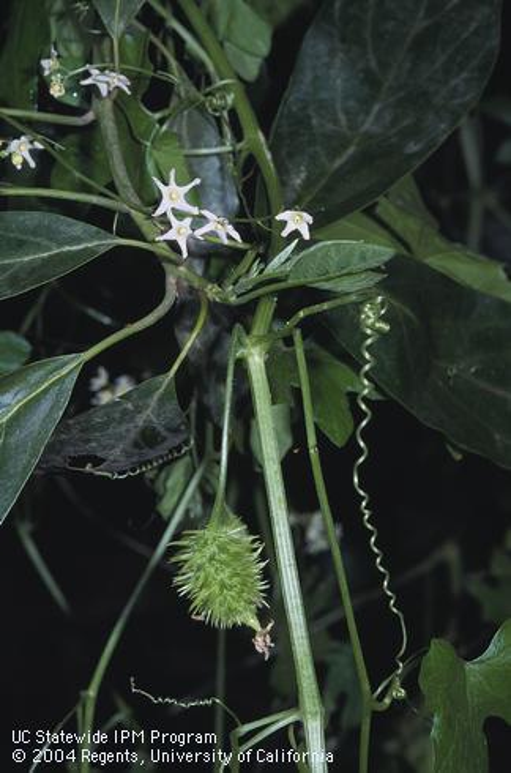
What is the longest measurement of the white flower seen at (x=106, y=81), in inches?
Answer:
0.5 inches.
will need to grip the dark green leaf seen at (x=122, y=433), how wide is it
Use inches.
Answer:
0.8 inches.
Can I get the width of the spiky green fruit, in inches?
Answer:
1.0 inches.
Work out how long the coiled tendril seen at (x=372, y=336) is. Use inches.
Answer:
4.1 inches.
